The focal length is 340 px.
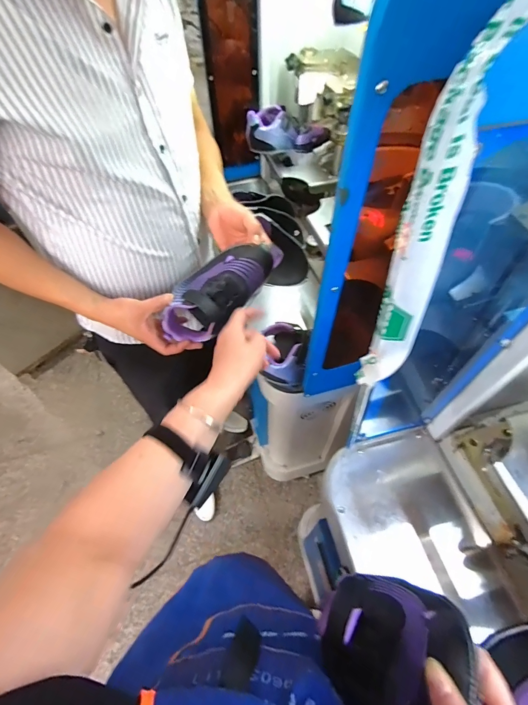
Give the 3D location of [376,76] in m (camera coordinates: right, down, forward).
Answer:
(0.087, -0.214, 0.262)

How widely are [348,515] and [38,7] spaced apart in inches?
30.98

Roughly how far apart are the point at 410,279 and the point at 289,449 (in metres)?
0.932

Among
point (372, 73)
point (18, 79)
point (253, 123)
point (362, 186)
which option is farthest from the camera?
point (253, 123)

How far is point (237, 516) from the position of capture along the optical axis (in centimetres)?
133.5

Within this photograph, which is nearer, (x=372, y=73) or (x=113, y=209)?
(x=372, y=73)

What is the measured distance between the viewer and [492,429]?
647 millimetres

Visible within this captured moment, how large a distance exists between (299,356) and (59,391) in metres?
1.463

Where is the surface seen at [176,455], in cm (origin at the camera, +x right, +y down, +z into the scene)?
(-9.6, 11.4, 37.3)

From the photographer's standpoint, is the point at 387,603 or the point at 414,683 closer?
the point at 414,683

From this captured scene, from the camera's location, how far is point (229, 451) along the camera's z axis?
144.4cm

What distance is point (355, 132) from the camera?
0.296 m

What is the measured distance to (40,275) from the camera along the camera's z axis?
1.866 feet

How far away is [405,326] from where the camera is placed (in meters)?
0.287

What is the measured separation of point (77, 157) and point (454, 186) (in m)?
0.475

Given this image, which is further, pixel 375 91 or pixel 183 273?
pixel 183 273

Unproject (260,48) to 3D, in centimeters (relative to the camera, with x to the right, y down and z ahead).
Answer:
(-0.8, -78.5, 87.4)

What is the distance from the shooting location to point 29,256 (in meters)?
0.563

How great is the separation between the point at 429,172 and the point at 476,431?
2.019 feet

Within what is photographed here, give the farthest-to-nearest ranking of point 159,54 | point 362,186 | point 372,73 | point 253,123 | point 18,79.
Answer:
1. point 253,123
2. point 159,54
3. point 18,79
4. point 362,186
5. point 372,73

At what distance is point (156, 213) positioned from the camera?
1.832 feet

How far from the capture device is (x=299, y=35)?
0.855 m

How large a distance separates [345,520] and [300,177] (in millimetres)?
805
